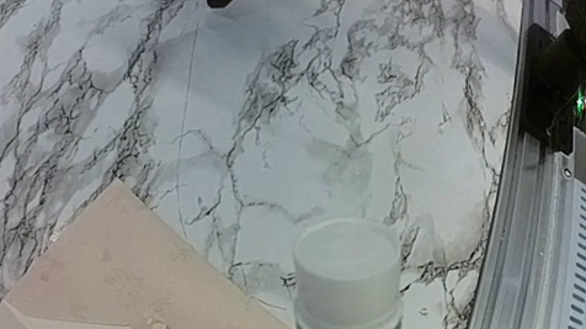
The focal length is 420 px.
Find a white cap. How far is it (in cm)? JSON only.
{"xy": [346, 258], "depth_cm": 6.4}
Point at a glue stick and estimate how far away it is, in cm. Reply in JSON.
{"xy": [349, 307], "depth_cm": 6.2}
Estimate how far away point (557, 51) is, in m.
0.39
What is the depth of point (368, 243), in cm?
6.6
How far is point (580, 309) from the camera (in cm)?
31.9
